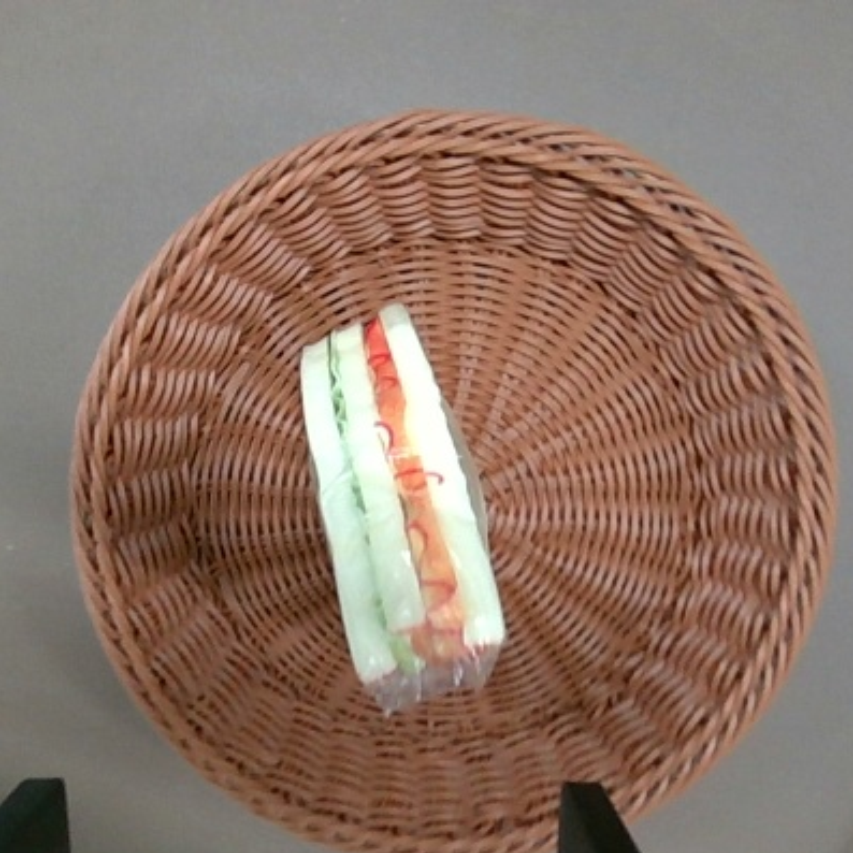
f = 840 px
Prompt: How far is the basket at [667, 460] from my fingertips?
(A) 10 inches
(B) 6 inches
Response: A

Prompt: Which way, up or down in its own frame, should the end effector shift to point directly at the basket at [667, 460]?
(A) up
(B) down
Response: A

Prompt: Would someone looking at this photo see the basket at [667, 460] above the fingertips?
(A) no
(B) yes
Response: B

